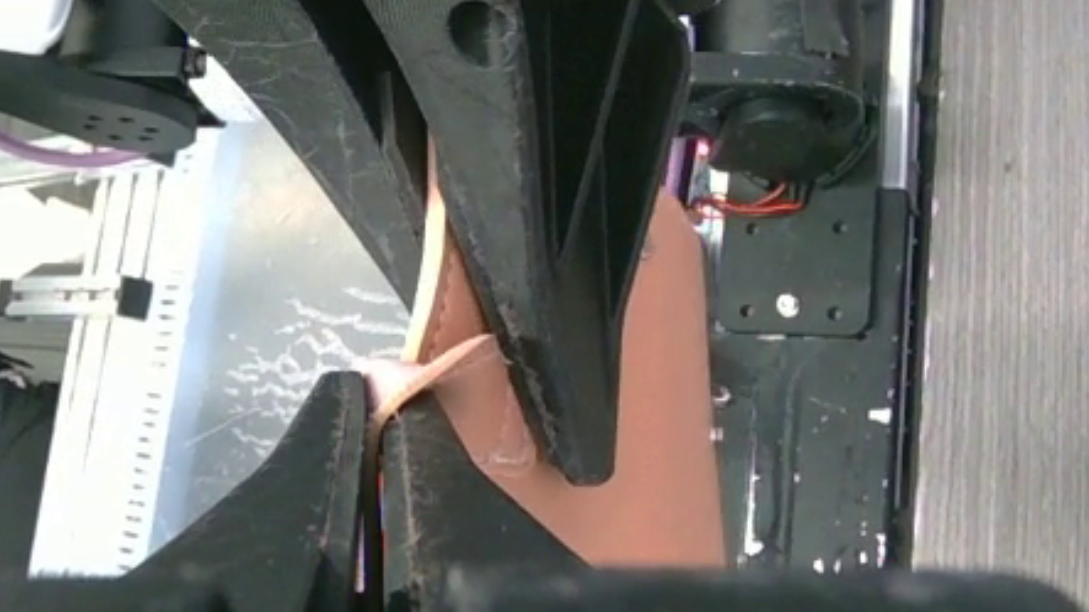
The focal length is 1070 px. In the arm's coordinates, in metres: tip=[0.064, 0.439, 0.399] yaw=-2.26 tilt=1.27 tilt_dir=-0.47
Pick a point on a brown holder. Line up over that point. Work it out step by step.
Brown holder: pixel (655, 396)
Going straight down, the gripper lands at: (899, 538)
Offset right in the image ≈ 0.019 m (as if seen from straight overhead; perspective puts the point's pixel left of the landing spot)
Offset up in the image ≈ 0.007 m
Image right, in the arm's axes = (cos(yaw), sin(yaw)) = (cos(-2.26), sin(-2.26)) = (-0.636, -0.772)
Image up, in the arm's axes = (-sin(yaw), cos(yaw)) = (0.772, -0.636)
Move = offset right × image right + offset up × image up = 0.019 × (-0.636, -0.772) + 0.007 × (0.772, -0.636) = (-0.007, -0.019) m
Goal = tip + move = (0.064, 0.439) + (-0.007, -0.019) = (0.057, 0.420) m
Distance to move = √((-0.007)² + (-0.019)²) = 0.02025 m
Lined up before the move (within 0.02 m)? 0.02025 ≥ 0.02, so no
